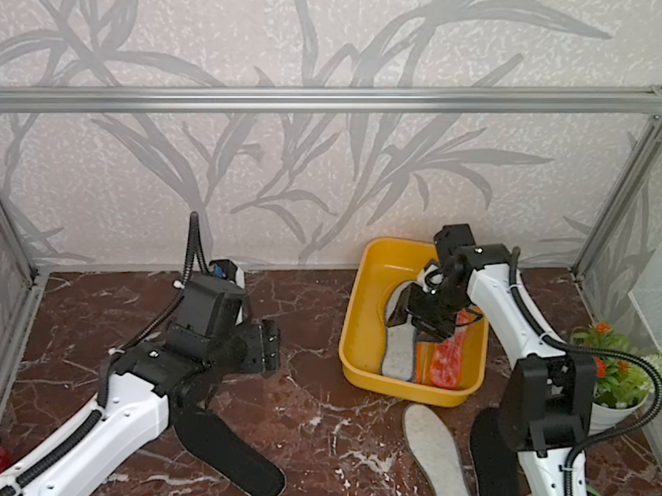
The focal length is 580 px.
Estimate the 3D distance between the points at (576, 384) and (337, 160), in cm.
58.4
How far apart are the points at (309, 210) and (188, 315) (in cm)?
60.0
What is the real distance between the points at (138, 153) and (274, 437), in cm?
56.3
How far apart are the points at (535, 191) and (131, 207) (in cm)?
78.7
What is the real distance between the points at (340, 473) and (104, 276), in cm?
63.9
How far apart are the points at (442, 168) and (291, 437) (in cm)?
56.9
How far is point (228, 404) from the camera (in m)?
1.021
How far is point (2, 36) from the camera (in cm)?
89.8
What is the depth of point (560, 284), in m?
1.215
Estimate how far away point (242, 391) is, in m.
1.042
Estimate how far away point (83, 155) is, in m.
1.059
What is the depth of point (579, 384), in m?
0.695
